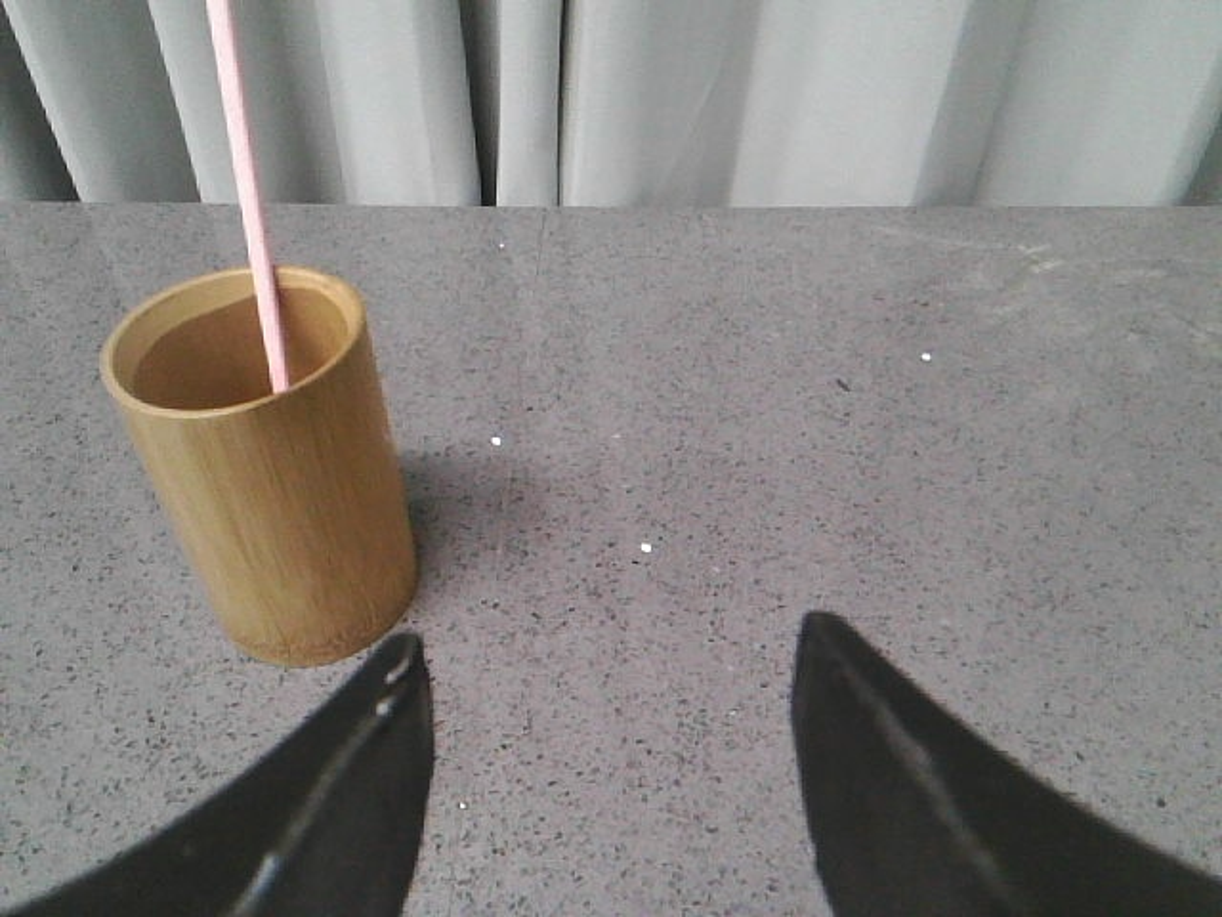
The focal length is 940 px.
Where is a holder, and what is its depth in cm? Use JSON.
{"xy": [266, 470], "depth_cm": 28.6}
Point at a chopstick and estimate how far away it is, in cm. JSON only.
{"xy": [251, 193], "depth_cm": 31.7}
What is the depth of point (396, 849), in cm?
9.4
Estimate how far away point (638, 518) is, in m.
0.41
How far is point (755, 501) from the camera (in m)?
0.42
